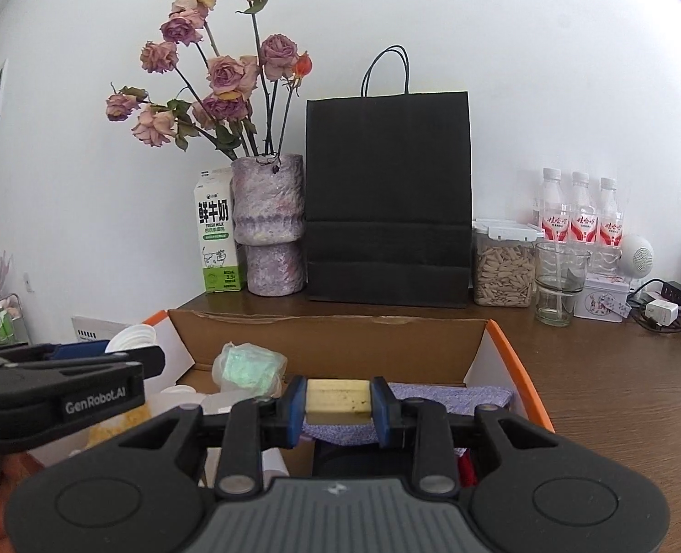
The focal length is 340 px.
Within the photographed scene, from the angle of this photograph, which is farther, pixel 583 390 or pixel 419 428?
pixel 583 390

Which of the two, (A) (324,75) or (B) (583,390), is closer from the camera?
(B) (583,390)

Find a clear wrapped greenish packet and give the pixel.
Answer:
(249, 369)

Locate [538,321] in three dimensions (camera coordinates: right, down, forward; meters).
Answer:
(0.300, 0.063, 0.449)

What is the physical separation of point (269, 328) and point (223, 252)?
348mm

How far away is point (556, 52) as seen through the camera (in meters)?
0.444

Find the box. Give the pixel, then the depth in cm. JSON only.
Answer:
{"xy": [329, 344], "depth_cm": 31.7}

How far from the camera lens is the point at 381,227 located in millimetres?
518

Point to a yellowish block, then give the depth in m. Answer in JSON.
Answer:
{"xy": [337, 396], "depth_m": 0.126}

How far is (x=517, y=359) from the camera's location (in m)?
0.211

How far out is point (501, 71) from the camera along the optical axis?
1.609ft

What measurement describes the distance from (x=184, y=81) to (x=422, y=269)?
670mm

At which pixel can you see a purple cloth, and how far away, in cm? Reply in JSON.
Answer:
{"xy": [448, 392], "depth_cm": 20.0}

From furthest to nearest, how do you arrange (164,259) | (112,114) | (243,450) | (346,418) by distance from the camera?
(164,259) > (112,114) > (346,418) > (243,450)

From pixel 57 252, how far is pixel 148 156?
61.8 cm

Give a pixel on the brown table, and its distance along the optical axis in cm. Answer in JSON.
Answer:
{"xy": [612, 385], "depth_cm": 27.0}

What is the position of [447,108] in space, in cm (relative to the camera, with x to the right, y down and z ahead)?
(15.6, -24.9, 44.0)

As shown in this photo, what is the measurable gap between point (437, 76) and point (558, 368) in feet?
1.695

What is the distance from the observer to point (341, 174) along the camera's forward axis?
1.696ft

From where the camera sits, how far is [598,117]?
0.458 meters

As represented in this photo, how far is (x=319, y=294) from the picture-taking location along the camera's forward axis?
0.568m

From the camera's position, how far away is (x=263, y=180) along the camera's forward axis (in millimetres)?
531
